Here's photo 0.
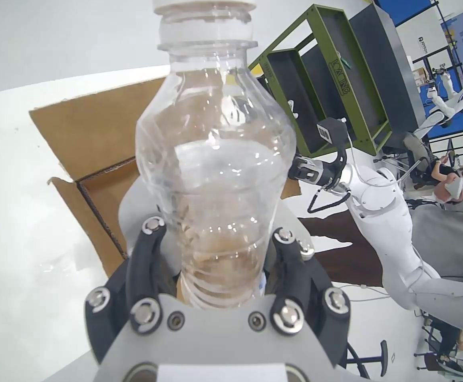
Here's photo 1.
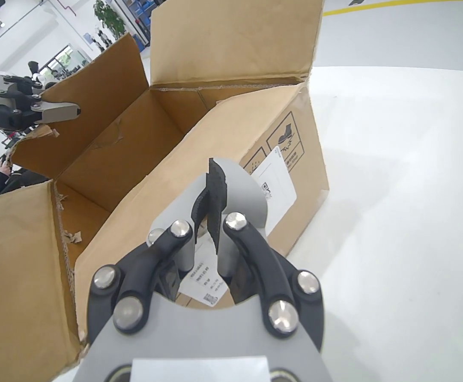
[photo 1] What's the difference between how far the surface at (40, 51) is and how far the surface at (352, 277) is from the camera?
4589 millimeters
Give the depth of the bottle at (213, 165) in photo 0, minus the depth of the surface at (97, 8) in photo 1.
-4495 millimeters
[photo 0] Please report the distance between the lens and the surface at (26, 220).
346 millimeters
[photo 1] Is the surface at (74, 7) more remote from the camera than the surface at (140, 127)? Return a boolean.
true
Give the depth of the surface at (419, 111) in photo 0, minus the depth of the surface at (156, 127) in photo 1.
707 millimeters
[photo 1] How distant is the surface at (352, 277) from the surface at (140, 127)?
365 millimeters
